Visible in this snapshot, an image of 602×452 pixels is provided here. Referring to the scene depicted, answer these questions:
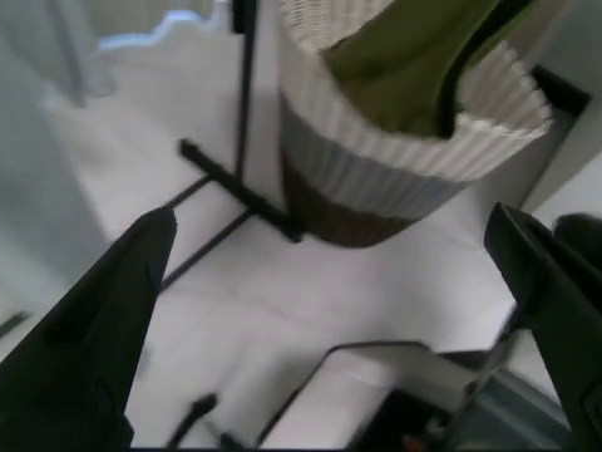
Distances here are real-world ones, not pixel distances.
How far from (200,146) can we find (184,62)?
13.66 inches

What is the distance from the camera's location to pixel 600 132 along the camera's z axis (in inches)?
34.68

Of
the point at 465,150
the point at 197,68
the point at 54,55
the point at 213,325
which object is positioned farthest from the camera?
the point at 197,68

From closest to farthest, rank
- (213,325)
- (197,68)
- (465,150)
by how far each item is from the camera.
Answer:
(465,150), (213,325), (197,68)

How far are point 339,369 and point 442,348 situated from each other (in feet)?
1.34

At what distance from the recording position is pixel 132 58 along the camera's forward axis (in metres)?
1.20

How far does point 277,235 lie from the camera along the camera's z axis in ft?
3.20

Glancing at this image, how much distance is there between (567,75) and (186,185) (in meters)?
1.32

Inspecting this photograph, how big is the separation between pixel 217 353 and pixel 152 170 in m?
0.48

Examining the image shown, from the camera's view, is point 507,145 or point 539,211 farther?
point 539,211

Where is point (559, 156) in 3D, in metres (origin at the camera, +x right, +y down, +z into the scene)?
(0.699, -0.188, 1.090)

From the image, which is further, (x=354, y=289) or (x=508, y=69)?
(x=354, y=289)

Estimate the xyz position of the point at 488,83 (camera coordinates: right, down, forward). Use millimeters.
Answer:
(359, -272, 774)

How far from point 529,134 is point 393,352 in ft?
1.31

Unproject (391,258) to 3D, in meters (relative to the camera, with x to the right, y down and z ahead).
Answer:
(0.223, 0.078, 0.993)

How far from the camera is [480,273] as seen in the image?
3.348 ft

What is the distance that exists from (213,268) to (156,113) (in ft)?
1.61

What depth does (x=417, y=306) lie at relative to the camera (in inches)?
36.86

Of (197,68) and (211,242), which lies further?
(197,68)

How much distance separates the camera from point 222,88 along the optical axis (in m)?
1.20

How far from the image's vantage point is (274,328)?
854 mm

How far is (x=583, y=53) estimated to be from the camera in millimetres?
1316

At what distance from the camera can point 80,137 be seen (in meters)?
1.02
